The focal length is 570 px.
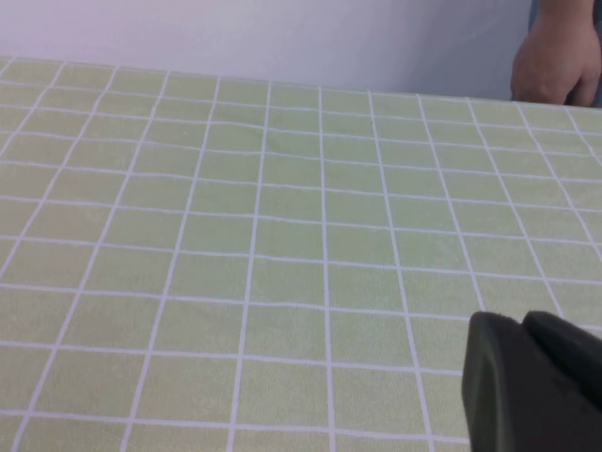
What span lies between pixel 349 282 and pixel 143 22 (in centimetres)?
44.7

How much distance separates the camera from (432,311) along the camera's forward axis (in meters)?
0.402

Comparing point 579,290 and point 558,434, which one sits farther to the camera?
point 579,290

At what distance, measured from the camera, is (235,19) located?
685mm

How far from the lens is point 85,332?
0.363 meters

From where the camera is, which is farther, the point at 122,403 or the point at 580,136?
the point at 580,136

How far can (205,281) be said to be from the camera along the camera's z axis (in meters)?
0.405

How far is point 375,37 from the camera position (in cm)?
70.9

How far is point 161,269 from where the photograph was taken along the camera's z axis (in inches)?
16.12

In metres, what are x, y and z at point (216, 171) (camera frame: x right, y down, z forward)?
(-0.071, -0.059, 0.503)

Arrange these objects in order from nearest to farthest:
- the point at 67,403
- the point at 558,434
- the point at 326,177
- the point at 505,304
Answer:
the point at 558,434 < the point at 67,403 < the point at 505,304 < the point at 326,177

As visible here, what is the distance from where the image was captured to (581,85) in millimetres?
670

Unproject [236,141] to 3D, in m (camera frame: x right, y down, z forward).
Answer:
(-0.058, -0.092, 0.541)

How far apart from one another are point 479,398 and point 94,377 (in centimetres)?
28.8

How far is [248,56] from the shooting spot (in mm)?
715

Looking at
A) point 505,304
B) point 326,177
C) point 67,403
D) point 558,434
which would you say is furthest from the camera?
point 326,177

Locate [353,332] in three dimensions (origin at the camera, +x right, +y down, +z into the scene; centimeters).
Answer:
(3.7, 6.3, 38.2)

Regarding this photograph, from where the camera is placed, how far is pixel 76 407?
0.325m

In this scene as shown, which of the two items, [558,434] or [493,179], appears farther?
[493,179]

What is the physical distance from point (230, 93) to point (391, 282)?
0.982 ft

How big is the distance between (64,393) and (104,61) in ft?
1.576

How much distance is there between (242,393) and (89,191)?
0.227 m

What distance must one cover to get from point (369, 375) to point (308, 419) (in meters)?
0.050
